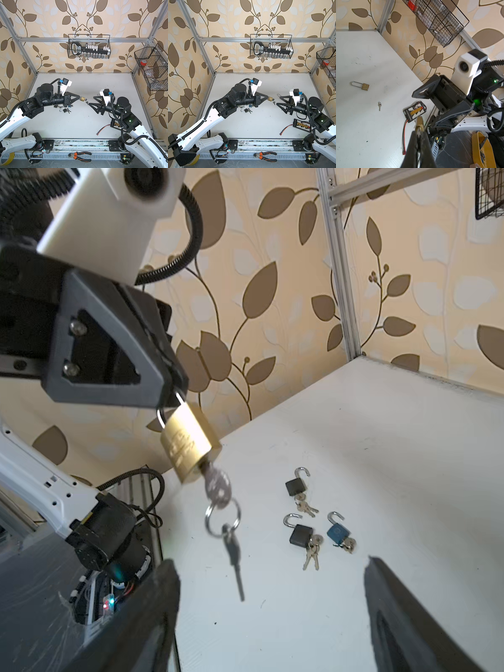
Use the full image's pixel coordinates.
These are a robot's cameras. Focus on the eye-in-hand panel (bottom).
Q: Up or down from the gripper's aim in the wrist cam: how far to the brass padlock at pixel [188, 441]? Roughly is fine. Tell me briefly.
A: 1 inch up.
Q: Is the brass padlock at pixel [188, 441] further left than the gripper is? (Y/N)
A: Y
